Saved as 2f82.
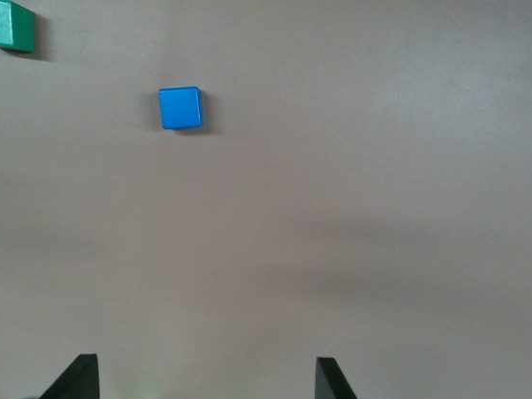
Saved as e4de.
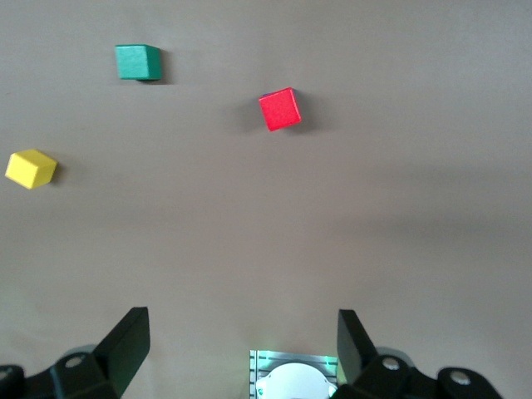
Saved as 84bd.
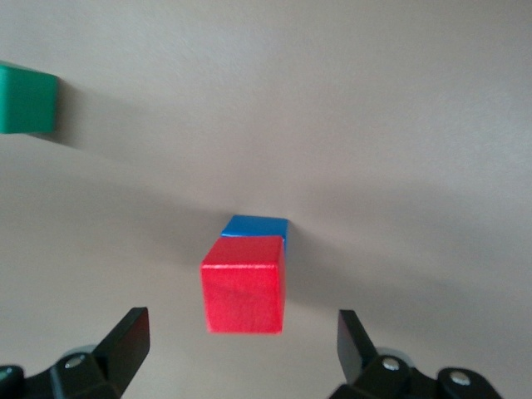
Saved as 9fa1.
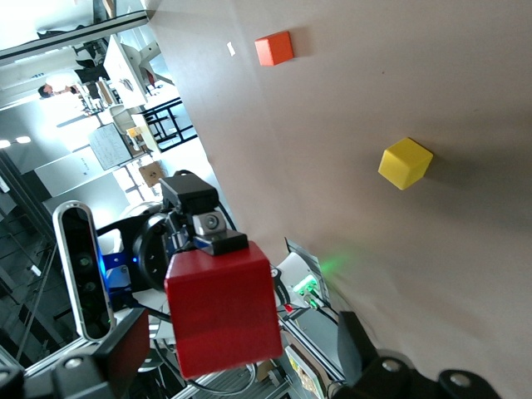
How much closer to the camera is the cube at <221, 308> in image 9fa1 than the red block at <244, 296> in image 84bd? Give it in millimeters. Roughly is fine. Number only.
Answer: 71
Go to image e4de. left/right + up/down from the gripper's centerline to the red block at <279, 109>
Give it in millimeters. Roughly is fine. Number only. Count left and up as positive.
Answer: -31, +159
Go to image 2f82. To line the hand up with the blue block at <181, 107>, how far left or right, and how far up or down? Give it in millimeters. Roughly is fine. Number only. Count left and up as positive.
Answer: +55, +180
